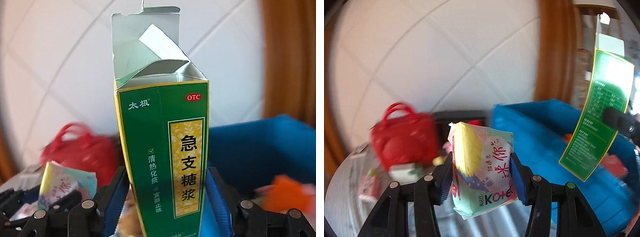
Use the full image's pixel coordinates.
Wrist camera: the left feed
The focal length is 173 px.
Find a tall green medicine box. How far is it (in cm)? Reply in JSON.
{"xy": [165, 158], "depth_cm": 10.0}
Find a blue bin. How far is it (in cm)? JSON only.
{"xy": [297, 152], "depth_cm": 43.9}
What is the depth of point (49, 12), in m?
0.554
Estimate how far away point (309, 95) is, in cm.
65.4
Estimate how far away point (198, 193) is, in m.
0.115
